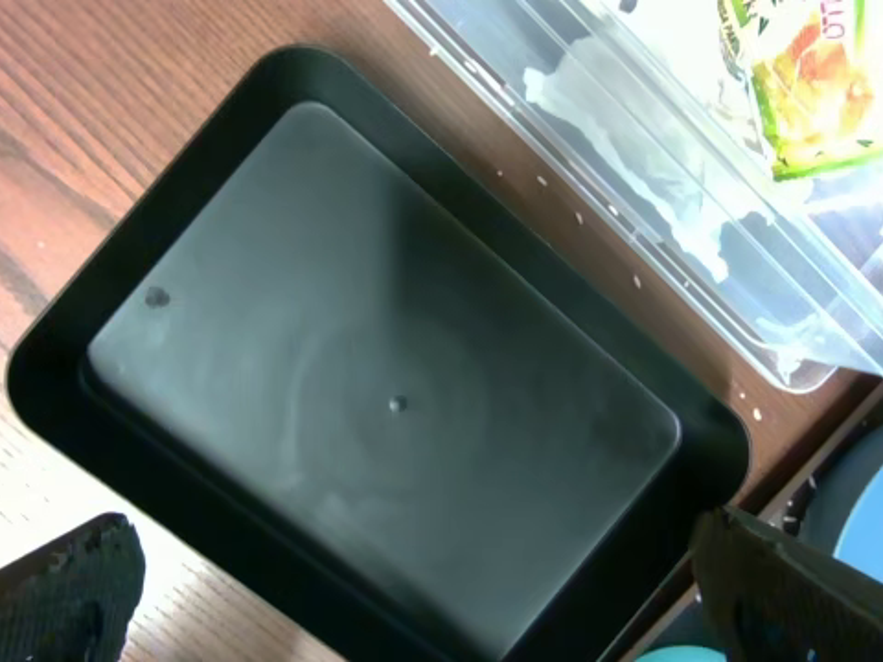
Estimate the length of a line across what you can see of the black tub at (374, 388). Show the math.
Physical size: about 27.0 cm
Edges: (139, 203), (626, 620)
Apparent size = sqrt((626 - 139)^2 + (620 - 203)^2) = 641 px
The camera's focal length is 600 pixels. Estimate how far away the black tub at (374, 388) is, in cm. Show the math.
Distance = focal length * physical size / apparent size = 600 * 27.0 / 641 = 25.3 cm
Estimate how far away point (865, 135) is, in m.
0.24
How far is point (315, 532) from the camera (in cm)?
27.9
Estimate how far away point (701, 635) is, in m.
0.30
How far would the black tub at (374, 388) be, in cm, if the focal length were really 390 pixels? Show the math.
Distance = focal length * physical size / apparent size = 390 * 27.0 / 641 = 16.4 cm
